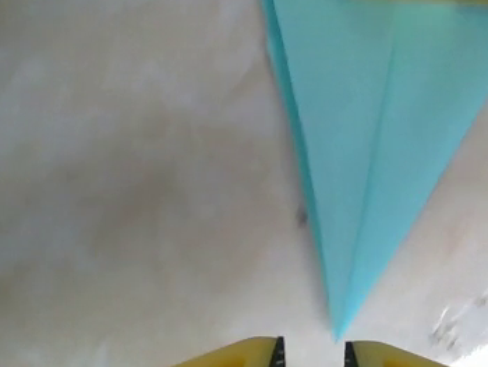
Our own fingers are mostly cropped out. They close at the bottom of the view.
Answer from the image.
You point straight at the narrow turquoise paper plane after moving 2.2 cm right and 2.1 cm up.
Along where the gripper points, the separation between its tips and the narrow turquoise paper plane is 9.5 cm.
